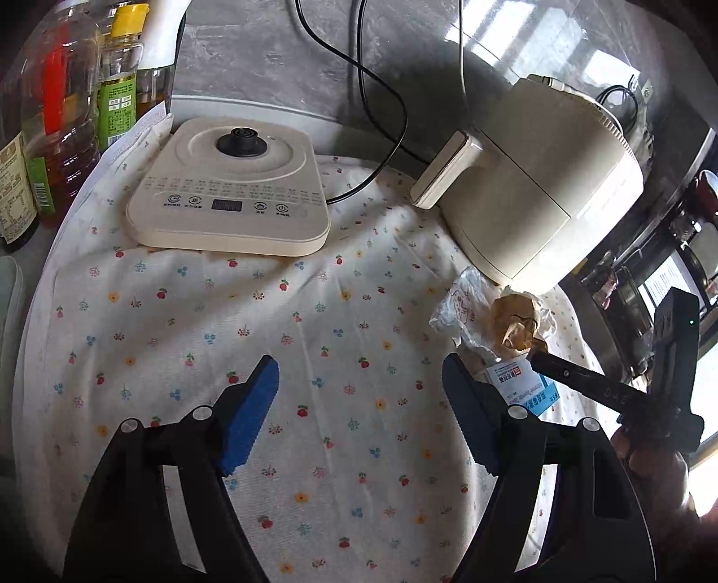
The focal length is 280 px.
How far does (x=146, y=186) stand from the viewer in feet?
0.544

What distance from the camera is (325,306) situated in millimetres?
203

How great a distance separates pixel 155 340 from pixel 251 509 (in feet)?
0.369

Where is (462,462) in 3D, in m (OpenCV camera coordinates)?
(0.073, 0.124, 0.156)

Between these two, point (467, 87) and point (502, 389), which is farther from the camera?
point (467, 87)

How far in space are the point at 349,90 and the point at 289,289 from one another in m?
0.296

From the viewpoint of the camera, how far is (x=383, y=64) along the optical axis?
0.918ft

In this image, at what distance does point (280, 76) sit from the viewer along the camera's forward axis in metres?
0.267

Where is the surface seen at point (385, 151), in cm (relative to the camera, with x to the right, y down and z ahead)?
(4.2, -20.7, 38.4)

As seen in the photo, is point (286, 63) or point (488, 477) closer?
point (488, 477)

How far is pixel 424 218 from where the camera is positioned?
1.102ft

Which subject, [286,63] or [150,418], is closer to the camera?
[150,418]

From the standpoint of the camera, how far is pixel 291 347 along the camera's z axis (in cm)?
17.4

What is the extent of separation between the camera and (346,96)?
1.026ft

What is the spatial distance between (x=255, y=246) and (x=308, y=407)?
4.55 inches

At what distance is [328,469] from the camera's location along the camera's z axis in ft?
0.438

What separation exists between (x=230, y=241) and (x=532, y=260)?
313mm

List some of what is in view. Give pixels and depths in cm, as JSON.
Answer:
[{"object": "box", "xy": [523, 387], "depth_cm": 20.2}, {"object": "brown bag", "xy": [513, 320], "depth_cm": 22.3}]
